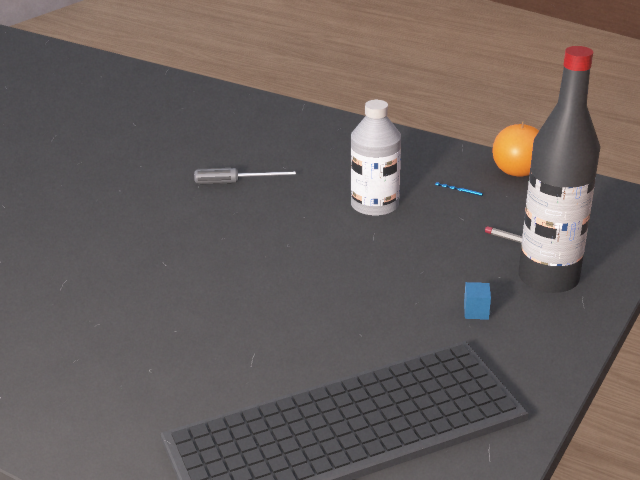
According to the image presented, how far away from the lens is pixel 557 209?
1173mm

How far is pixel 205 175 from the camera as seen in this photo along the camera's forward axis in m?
1.457

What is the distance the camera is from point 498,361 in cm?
113.3

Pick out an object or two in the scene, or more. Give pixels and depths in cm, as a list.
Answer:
- block [477,300]: 118.2 cm
- screwdriver [226,175]: 145.8 cm

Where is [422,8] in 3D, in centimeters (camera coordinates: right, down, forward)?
(40.5, -91.4, 397.8)

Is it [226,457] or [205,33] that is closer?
[226,457]

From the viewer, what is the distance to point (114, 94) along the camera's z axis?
172.9cm

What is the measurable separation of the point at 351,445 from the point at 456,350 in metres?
0.188

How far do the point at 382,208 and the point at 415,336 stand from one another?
10.52 inches

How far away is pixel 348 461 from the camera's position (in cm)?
98.7

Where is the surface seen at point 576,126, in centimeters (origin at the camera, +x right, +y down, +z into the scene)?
(28.7, -12.7, 112.8)

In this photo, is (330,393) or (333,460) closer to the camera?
(333,460)

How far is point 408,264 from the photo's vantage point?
1.293 m

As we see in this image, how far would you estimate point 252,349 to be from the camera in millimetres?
1157

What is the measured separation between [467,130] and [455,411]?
215.7 cm

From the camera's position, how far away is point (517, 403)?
1.055m

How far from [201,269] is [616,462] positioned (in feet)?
3.475
